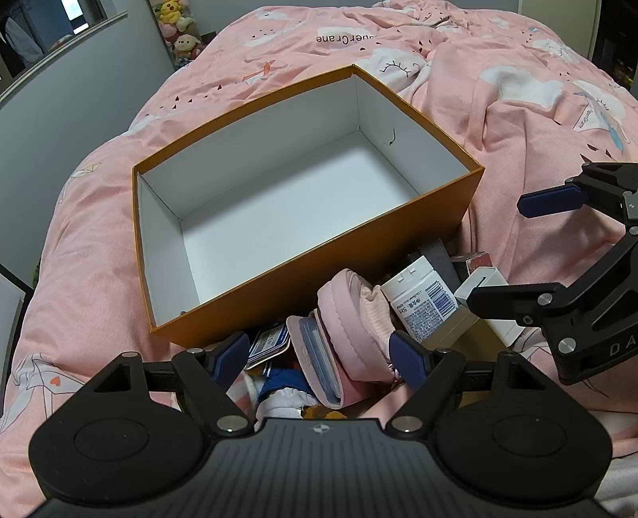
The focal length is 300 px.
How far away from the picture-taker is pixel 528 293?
0.11 metres

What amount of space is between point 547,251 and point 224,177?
1.258 ft

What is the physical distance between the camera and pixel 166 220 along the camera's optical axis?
33.9 cm

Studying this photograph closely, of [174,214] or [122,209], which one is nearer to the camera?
[122,209]

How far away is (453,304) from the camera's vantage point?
0.668 ft

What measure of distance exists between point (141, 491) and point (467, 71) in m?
0.60

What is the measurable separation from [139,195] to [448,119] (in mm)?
380

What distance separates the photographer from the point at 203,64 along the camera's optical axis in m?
0.70

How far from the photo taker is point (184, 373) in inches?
3.11

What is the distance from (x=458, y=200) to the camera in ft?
0.79

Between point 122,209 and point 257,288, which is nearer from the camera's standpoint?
point 257,288

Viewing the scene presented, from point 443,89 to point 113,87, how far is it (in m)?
1.85

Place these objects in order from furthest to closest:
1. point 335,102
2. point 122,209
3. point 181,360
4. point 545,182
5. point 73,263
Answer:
point 335,102
point 122,209
point 73,263
point 545,182
point 181,360

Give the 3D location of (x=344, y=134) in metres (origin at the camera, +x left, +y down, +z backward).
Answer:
(-0.034, -0.192, -0.403)

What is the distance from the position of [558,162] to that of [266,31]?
3.415 ft

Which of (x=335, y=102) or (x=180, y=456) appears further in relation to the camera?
(x=335, y=102)

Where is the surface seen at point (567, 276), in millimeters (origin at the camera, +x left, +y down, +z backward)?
(-210, 9, -190)

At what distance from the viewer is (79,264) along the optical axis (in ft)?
0.82

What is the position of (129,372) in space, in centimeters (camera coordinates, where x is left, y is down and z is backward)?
(6.0, 3.3, -7.5)

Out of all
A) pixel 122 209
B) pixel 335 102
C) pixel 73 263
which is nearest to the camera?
pixel 73 263

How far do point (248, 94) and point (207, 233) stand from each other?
0.32 metres

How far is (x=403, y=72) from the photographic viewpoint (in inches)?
16.33

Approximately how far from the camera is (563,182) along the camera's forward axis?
0.20 m
